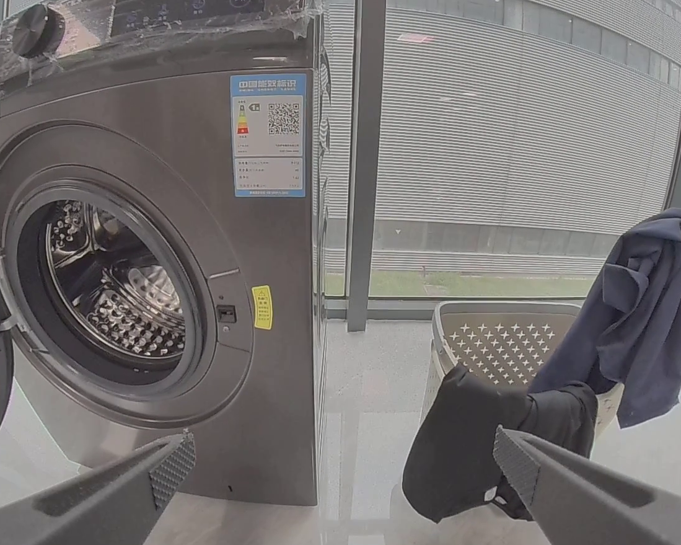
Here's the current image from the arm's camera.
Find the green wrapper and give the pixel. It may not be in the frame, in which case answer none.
none
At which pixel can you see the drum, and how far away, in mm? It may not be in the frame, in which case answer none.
(117, 292), 663 millimetres
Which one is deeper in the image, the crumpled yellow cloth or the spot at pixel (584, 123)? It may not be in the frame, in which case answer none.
none
